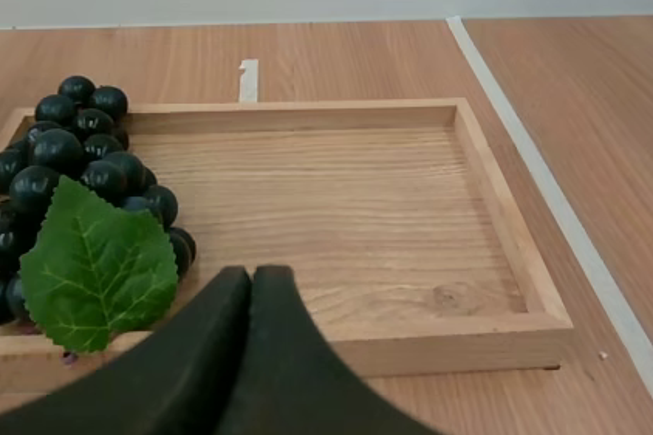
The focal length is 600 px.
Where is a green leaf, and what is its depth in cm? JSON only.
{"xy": [99, 270], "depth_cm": 21.7}
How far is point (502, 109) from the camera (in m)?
0.390
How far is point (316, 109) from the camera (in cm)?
34.6
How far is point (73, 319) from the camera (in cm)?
20.7
